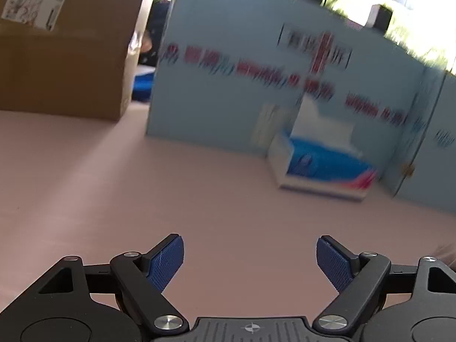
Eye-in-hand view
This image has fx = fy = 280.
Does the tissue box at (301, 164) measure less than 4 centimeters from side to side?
No.

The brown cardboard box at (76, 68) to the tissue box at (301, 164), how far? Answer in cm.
38.5 centimeters.

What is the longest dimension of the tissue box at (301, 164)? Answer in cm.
16.9 centimeters.

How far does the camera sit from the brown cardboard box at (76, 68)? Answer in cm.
36.1 centimeters.

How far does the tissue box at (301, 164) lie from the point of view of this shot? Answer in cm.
36.9 centimeters.

